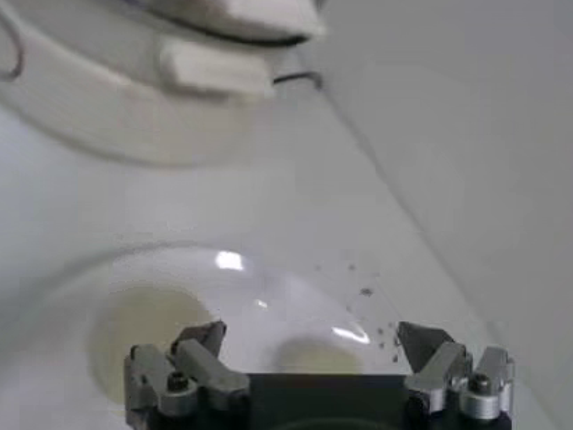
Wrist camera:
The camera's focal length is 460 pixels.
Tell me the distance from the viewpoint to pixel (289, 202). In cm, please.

48.2 centimeters.

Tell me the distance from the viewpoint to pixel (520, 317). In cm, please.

49.1 centimeters.

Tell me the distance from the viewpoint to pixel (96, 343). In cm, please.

28.8 centimeters.

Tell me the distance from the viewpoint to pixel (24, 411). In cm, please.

24.5 centimeters.

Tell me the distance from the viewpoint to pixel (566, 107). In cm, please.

44.0 centimeters.

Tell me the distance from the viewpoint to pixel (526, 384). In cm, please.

48.3 centimeters.

